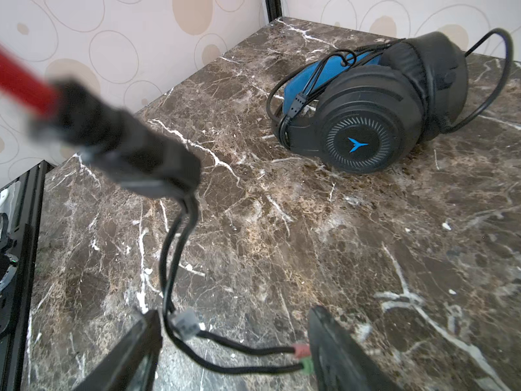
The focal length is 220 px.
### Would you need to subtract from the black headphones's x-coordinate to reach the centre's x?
Yes.

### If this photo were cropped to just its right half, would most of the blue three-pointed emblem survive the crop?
Yes.

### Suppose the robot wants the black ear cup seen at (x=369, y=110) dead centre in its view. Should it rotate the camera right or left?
Right.

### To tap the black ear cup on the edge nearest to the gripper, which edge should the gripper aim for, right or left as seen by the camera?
Left.

